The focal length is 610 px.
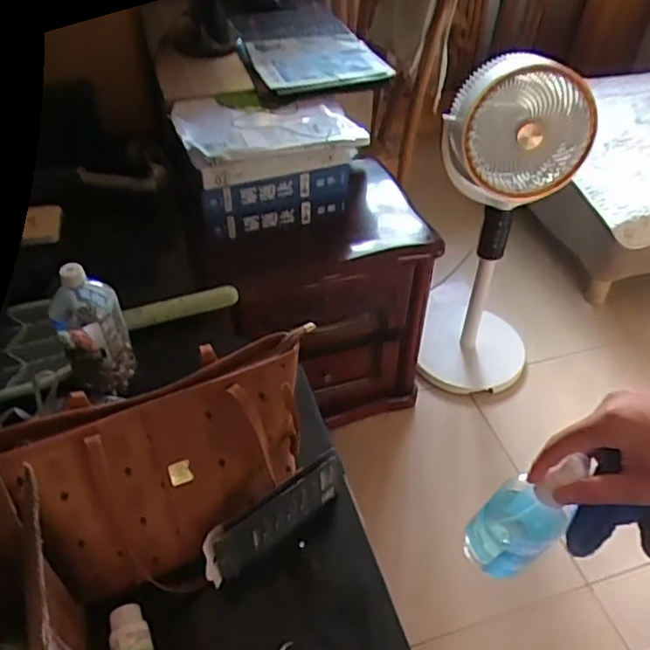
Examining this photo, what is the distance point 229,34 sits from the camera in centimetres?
125.3

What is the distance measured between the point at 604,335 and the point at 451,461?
1.934 feet

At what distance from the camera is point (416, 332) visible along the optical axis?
54.57 inches

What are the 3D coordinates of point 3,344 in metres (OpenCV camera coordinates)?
(-0.491, 0.030, 0.930)

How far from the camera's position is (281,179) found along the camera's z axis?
1.105m

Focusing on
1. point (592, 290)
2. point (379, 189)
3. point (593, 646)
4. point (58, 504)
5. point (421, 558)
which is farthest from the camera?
point (592, 290)

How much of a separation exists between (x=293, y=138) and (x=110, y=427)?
25.84 inches

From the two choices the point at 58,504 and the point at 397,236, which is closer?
the point at 58,504

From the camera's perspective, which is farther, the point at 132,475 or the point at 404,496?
the point at 404,496

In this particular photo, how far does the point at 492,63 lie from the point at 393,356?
0.633 metres

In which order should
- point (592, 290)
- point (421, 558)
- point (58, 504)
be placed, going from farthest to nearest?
point (592, 290), point (421, 558), point (58, 504)

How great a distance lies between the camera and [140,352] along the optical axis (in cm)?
97.0

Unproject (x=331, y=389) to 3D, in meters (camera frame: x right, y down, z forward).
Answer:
(0.015, 0.148, 1.408)

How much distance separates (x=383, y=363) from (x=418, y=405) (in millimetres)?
198

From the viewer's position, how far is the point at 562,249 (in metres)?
1.618

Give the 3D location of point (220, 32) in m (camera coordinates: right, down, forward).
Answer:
(-0.209, -0.584, 1.219)

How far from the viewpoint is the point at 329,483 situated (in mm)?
754

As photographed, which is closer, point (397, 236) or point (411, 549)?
point (397, 236)

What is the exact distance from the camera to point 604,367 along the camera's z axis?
5.608 ft

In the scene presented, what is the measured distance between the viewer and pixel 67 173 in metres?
1.316

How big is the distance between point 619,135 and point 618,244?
13.68 inches

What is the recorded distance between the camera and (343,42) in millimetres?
1230

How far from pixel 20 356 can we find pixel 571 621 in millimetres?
1074
